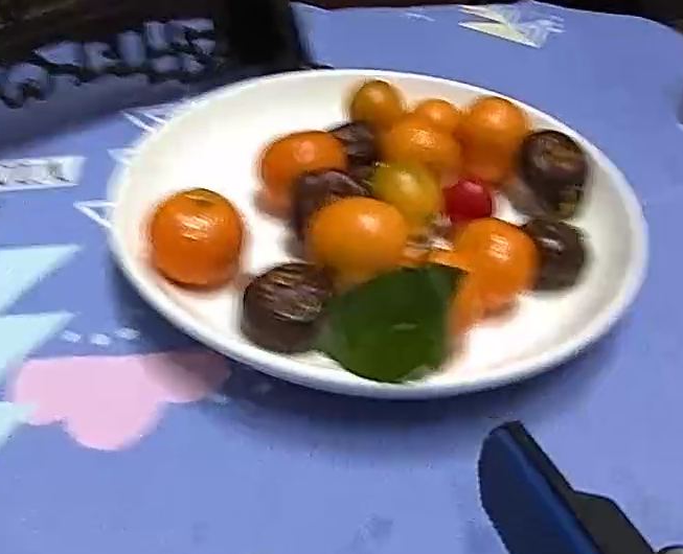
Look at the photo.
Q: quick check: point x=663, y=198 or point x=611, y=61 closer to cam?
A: point x=663, y=198
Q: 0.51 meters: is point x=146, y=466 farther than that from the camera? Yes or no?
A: no
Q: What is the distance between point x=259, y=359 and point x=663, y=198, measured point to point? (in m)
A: 0.287 meters
